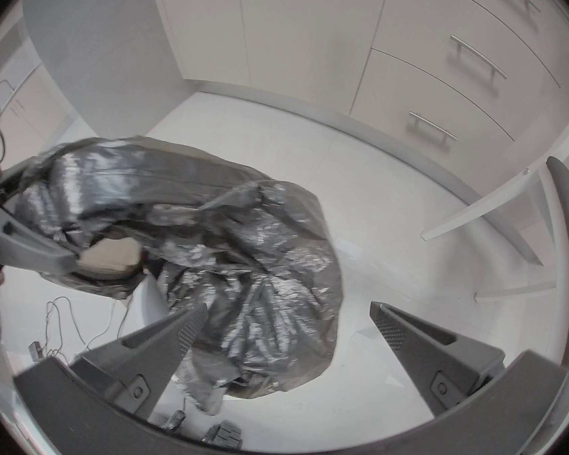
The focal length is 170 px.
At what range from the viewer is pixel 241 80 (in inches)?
20.03

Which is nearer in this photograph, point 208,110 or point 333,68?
point 333,68

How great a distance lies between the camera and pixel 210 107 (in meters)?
0.65

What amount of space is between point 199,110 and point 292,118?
1.438 ft

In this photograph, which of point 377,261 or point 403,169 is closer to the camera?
point 377,261

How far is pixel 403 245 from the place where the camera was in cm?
44.8

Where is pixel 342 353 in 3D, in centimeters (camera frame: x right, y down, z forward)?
(14.2, 31.1, 36.1)

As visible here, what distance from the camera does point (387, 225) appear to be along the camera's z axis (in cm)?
46.7

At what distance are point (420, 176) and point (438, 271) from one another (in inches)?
13.74

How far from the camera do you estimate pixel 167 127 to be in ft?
2.02

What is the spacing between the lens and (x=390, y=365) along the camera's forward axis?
1.123 feet

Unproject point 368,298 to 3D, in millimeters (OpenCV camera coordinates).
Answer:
(215, 184, 405)

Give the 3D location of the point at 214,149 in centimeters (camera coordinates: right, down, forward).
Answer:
(-25.0, -27.6, 56.0)

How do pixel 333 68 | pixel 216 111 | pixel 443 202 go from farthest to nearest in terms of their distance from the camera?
pixel 216 111
pixel 443 202
pixel 333 68

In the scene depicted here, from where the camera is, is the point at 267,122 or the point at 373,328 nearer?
the point at 373,328

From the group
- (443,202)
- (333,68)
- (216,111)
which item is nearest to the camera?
(333,68)

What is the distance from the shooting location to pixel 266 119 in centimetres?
60.9

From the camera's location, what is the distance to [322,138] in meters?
0.57

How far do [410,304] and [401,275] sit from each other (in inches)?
3.52

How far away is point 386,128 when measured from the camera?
0.43m

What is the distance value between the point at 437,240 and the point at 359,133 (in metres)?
0.46

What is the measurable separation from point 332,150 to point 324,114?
150mm

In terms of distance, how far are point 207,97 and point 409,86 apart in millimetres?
851
